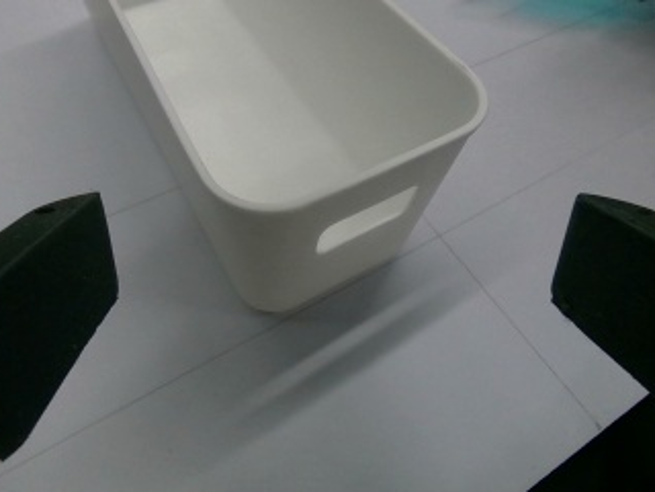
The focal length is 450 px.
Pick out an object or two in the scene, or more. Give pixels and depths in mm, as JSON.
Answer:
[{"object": "white bin", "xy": [363, 193], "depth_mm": 133}]

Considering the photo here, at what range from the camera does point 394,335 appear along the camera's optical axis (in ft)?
0.664

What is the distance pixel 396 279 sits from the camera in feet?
0.709

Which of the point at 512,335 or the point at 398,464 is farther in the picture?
the point at 512,335

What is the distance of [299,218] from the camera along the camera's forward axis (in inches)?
4.89

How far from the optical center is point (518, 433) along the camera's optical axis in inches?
7.31

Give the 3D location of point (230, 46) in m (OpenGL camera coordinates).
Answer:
(-0.064, 0.132, -0.290)

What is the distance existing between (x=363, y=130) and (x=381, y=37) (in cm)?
4.9

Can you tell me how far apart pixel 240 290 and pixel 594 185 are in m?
0.205

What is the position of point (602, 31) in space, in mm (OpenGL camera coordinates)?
(197, 154, -327)

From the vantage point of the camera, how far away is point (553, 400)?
0.193 m

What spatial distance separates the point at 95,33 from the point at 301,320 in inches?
9.70

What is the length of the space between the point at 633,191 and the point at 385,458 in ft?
0.664

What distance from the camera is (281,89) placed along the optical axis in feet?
0.895

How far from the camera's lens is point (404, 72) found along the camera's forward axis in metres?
0.177

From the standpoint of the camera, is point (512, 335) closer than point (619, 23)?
Yes

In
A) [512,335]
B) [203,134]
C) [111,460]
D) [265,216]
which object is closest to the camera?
[265,216]

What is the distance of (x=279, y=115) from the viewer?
0.860ft
